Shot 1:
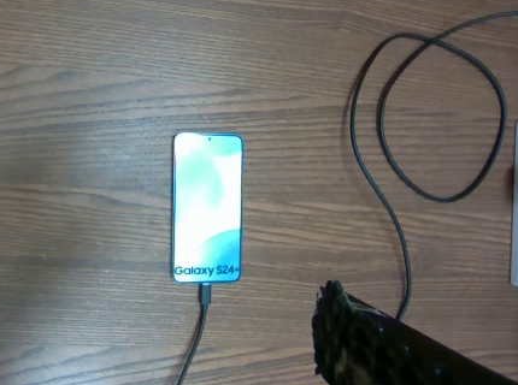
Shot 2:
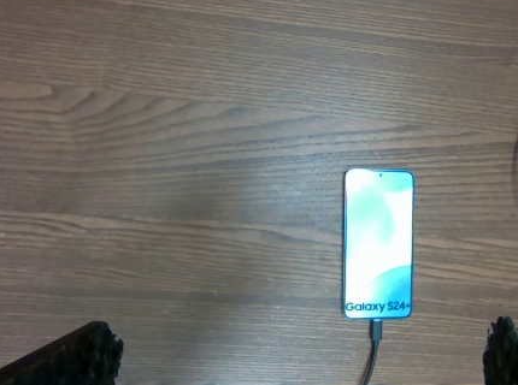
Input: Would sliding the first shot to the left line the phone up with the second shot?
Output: no
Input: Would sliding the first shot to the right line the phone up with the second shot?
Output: yes
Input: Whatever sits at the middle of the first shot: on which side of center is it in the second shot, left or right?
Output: right
